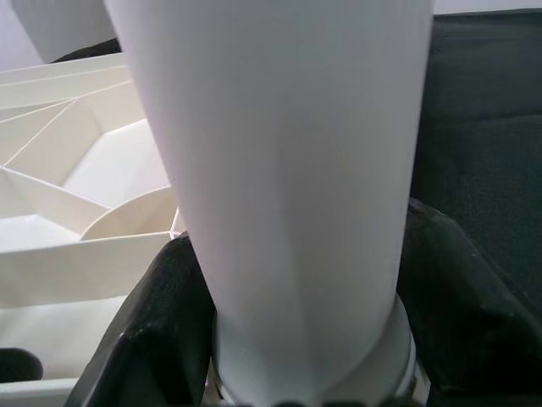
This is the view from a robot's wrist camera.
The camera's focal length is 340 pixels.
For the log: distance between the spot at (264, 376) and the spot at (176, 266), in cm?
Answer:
2.6 centimeters
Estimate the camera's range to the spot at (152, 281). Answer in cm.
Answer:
6.3 centimeters
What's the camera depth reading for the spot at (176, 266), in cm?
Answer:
6.5 centimeters
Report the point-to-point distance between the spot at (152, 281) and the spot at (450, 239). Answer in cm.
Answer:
5.5 centimeters
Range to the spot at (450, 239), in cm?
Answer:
6.3 centimeters
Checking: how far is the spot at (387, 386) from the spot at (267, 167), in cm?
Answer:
4.5 centimeters
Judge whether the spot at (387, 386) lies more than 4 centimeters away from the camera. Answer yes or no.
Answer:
yes
